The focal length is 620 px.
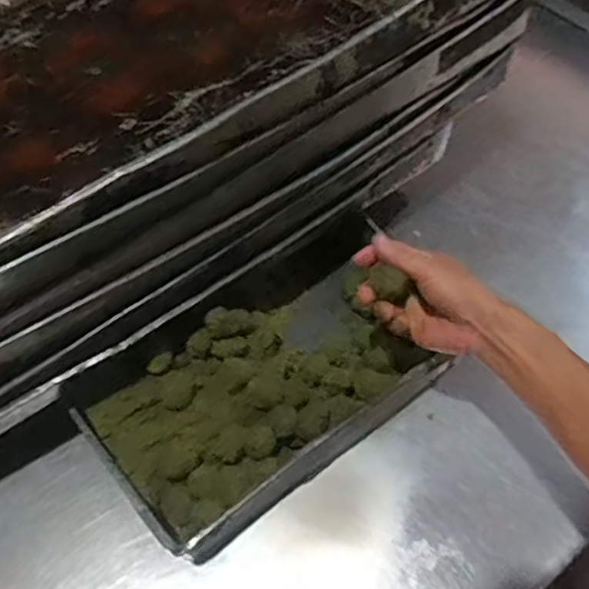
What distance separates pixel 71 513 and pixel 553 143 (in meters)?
0.763

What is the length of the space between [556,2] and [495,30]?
1.783 feet

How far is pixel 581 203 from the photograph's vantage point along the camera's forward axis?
2.591ft

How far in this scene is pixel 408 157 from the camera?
0.686 meters

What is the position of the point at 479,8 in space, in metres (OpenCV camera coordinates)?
(0.172, -0.266, 0.557)

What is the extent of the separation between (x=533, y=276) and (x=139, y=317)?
460mm

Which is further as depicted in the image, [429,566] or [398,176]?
[398,176]

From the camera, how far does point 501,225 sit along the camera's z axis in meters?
0.769

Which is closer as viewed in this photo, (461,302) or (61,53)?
(461,302)

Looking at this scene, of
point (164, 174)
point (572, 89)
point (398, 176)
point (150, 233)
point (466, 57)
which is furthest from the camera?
point (572, 89)

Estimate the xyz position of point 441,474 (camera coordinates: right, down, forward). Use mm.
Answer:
(146, 177, 623)

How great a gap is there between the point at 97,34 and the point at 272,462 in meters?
0.445

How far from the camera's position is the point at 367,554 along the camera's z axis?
58.3 cm

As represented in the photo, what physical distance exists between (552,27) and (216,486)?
0.905m

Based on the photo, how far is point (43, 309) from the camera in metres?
0.512

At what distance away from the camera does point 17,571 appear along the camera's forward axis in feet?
1.958

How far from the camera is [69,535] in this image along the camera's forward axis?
615 millimetres

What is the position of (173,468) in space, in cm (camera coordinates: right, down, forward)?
(-11.2, 16.1, 58.5)

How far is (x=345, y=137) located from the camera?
0.580 metres

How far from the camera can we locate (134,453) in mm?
586

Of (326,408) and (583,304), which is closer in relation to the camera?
(326,408)

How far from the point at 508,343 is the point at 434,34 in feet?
0.926

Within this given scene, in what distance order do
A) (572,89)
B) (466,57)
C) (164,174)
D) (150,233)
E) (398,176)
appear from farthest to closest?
1. (572,89)
2. (398,176)
3. (466,57)
4. (150,233)
5. (164,174)
